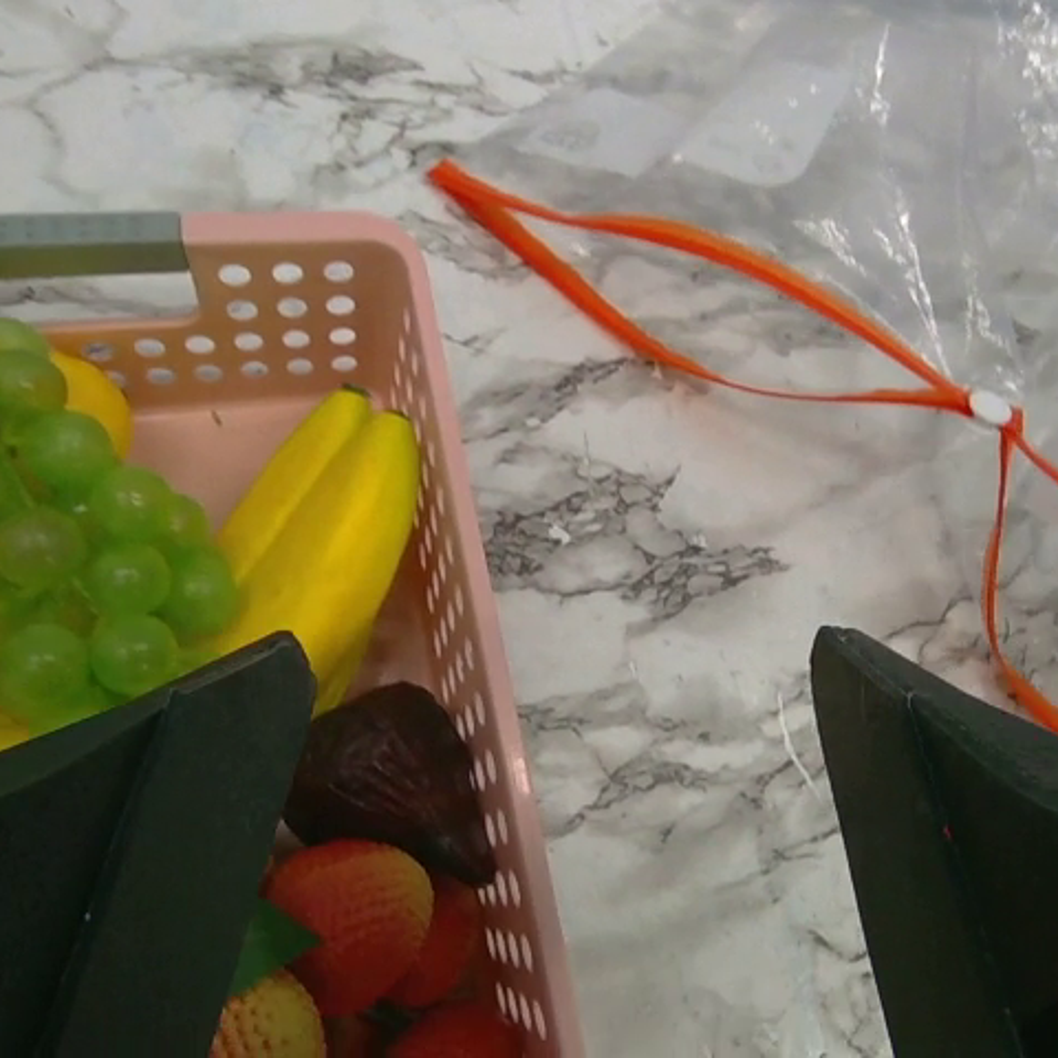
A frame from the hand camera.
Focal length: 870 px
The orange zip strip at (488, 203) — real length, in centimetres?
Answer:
20.6 centimetres
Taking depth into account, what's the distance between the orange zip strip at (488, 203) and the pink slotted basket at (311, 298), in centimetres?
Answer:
12.5 centimetres
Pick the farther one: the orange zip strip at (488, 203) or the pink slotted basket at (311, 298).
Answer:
the orange zip strip
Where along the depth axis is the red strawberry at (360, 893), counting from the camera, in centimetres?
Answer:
18.4 centimetres
